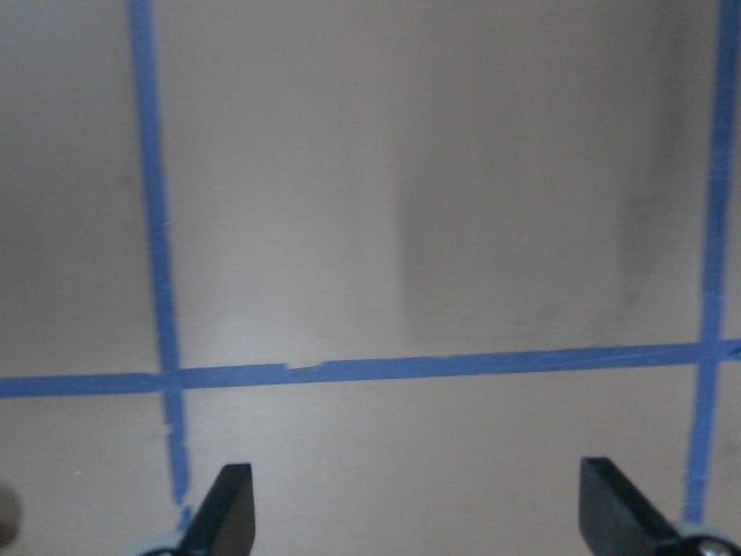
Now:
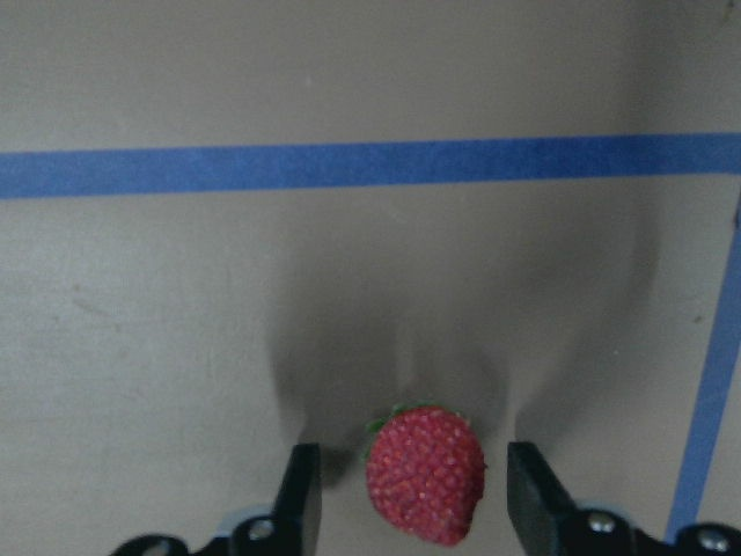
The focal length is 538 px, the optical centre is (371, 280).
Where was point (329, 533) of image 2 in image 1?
out of view
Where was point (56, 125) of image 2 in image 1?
out of view
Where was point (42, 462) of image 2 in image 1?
out of view
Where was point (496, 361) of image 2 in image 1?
out of view
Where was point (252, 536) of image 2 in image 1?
on the gripper
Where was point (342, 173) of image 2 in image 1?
out of view
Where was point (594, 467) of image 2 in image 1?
out of view
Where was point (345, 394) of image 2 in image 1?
out of view
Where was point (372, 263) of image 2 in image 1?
out of view
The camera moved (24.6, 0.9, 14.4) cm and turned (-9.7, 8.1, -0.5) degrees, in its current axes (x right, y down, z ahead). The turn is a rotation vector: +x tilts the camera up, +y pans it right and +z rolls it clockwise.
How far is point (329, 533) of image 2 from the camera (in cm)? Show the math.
In image 1: out of view, so can't triangulate
Depth by eye ≈ 16.6 cm
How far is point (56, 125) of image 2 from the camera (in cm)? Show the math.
In image 1: out of view, so can't triangulate
Depth by eye ≈ 11.9 cm
